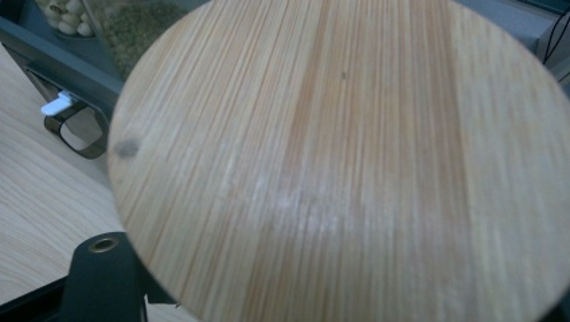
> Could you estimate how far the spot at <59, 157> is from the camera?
That's 30 centimetres.
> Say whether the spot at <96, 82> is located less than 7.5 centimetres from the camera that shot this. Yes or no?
No.
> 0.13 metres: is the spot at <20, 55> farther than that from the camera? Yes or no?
Yes.
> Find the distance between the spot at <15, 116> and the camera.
Close to 32 centimetres.
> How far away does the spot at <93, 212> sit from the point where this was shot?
The camera is 27 centimetres from the spot at <93, 212>.
